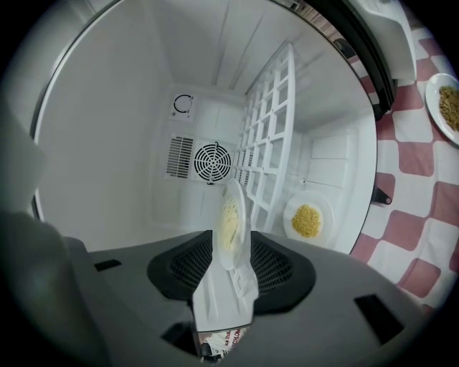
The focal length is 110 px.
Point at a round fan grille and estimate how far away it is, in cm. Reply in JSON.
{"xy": [212, 160], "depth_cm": 22.5}
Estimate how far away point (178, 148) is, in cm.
21.6
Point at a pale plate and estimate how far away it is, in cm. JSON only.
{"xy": [314, 199], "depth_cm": 22.6}
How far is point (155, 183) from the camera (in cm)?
21.3
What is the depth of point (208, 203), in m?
0.250
